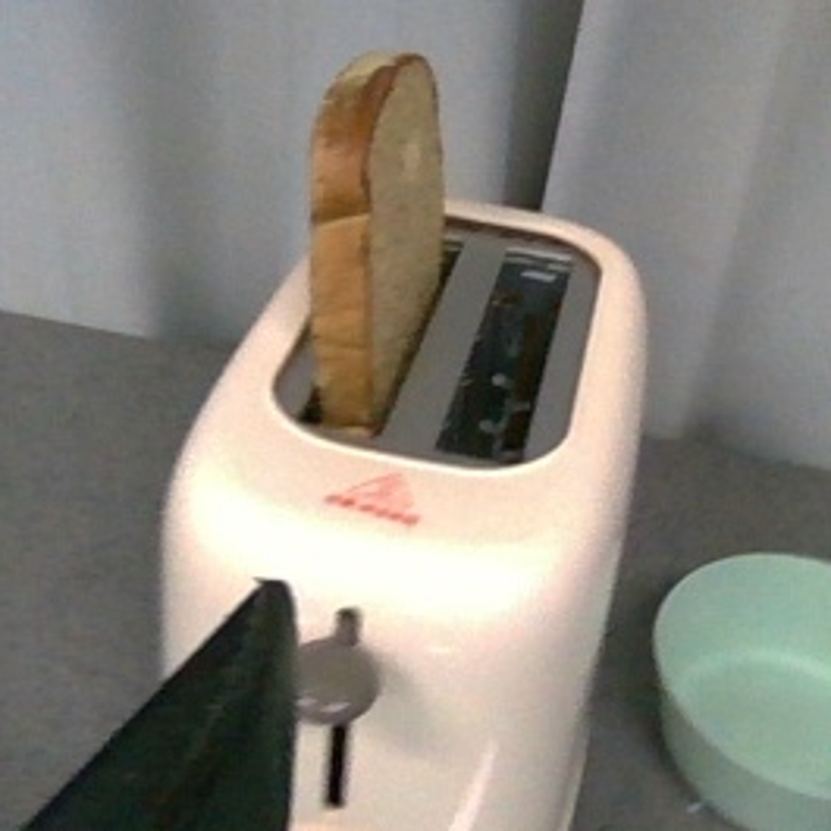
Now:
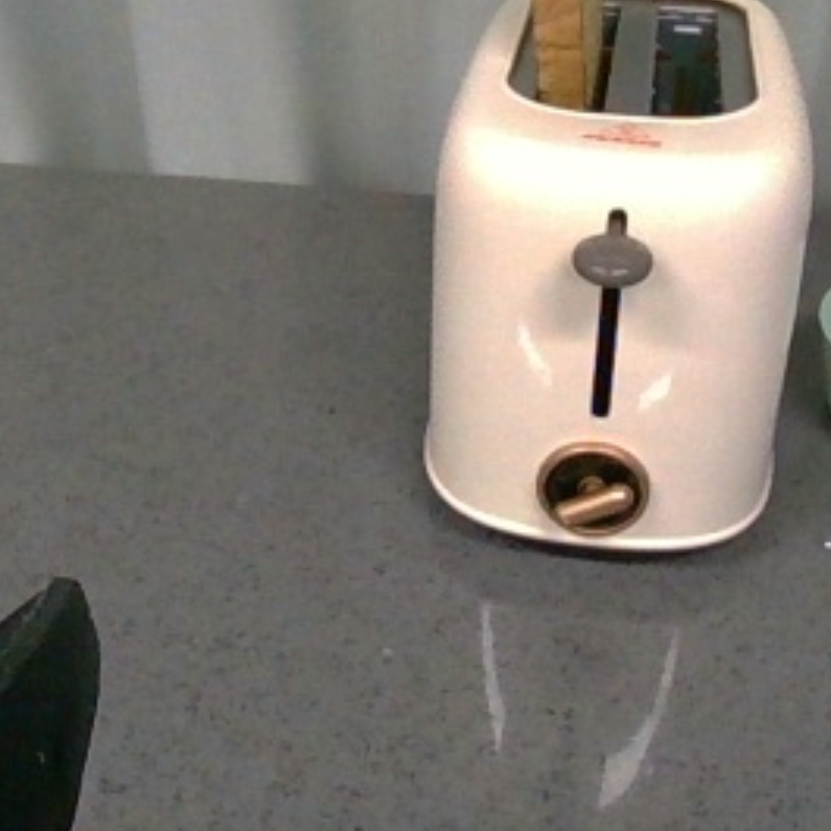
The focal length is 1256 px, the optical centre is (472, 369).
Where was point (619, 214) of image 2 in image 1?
[352, 613]
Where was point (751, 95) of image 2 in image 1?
[562, 426]
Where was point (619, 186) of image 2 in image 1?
[359, 573]
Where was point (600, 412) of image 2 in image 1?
[334, 804]
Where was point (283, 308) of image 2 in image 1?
[77, 513]
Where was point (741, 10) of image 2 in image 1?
[597, 266]
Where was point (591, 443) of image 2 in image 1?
out of view
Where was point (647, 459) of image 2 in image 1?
out of view
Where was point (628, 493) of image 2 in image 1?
out of view
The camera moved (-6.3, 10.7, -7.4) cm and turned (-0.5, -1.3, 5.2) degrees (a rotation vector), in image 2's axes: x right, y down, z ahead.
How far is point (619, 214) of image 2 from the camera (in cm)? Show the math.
In image 1: (352, 613)
Lens distortion: small
Without the rotation = (352, 613) rotated by (0.5, 1.3, -5.2) degrees = (403, 610)
Disparity in y = 610 − 214 = 396 px
Pixels from centre = 610 − 369 = 241 px
Depth = (focal length × move down − pixels from centre × move ahead) ÷ disparity = (1256 × 10.7 − 241 × (-7.4)) ÷ 396 = (13439.2 − (-1783.4)) ÷ 396 = 15222.6 ÷ 396 = 38.4 cm
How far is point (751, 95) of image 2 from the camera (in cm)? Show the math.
In image 1: (562, 426)
Lens distortion: small
Without the rotation = (562, 426) rotated by (0.5, 1.3, -5.2) degrees = (595, 405)
Disparity in y = 405 − 95 = 310 px
Pixels from centre = 405 − 369 = 36 px
Depth = (focal length × move down − pixels from centre × move ahead) ÷ disparity = (1256 × 10.7 − 36 × (-7.4)) ÷ 310 = (13439.2 − (-266.4)) ÷ 310 = 13705.6 ÷ 310 = 44.2 cm
